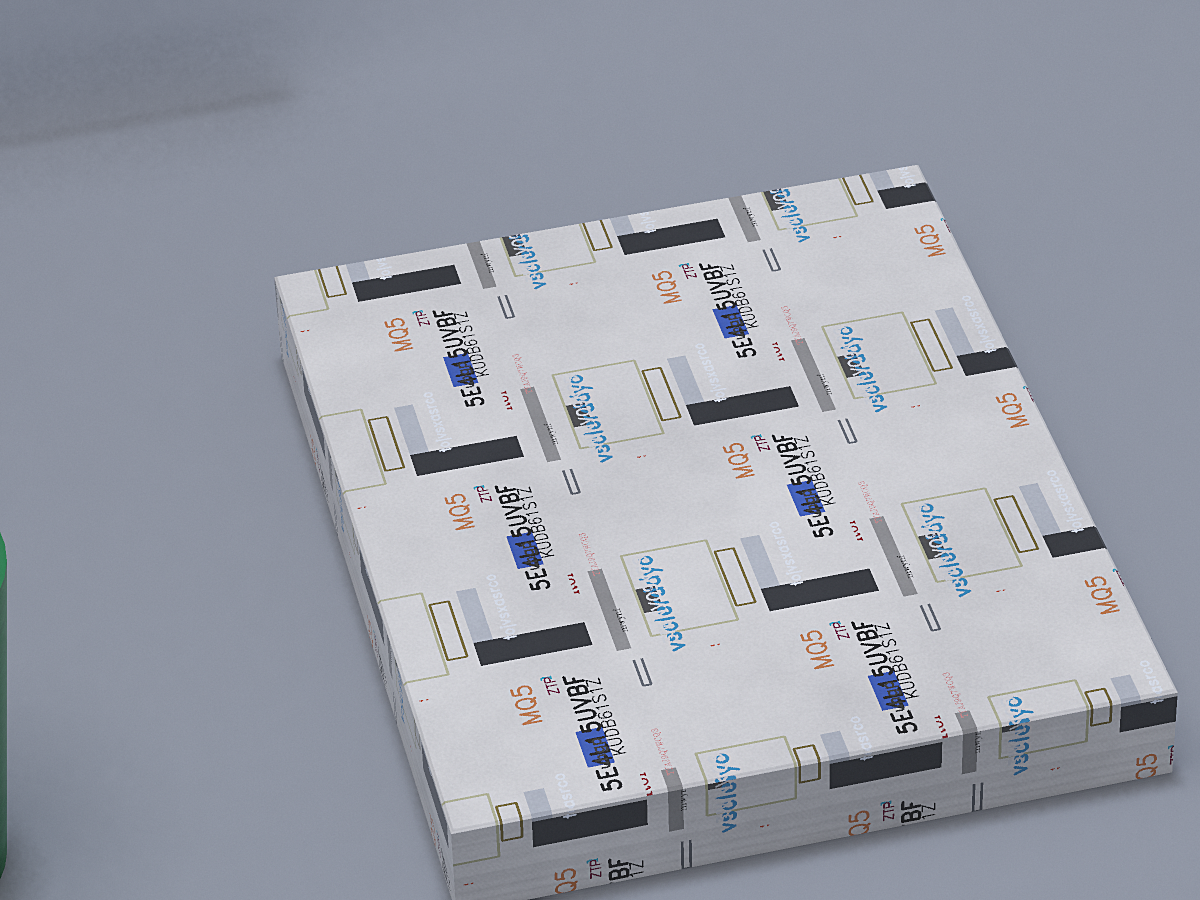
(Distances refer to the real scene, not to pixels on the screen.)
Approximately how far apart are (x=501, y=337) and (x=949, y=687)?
18.0 centimetres

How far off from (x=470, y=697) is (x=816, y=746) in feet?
0.287

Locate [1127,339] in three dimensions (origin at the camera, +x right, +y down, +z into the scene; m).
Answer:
(0.147, -0.031, 1.366)

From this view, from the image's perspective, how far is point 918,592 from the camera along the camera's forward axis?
124.7cm

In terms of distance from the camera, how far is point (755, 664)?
4.029 ft

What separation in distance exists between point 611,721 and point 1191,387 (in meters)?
0.226

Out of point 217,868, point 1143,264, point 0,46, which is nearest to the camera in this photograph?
point 217,868

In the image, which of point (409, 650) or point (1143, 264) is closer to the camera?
point (409, 650)

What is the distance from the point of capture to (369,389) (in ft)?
4.306

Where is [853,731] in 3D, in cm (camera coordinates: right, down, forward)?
(6.2, 6.9, 120.9)

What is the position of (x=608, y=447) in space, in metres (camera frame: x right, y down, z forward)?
(0.002, -0.001, 1.292)

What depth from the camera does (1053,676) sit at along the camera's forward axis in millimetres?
1222

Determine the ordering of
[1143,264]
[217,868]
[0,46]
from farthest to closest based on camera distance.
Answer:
1. [0,46]
2. [1143,264]
3. [217,868]

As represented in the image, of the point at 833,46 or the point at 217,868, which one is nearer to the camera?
the point at 217,868

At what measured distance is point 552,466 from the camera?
4.222ft

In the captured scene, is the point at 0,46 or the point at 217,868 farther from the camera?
the point at 0,46

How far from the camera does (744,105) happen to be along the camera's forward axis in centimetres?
145.2

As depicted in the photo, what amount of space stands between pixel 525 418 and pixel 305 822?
13.5 cm

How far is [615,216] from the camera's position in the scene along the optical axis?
4.638ft

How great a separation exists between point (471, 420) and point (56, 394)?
5.13 inches

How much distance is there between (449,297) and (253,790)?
0.554 feet

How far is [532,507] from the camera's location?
1275mm

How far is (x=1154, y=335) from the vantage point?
1367 millimetres
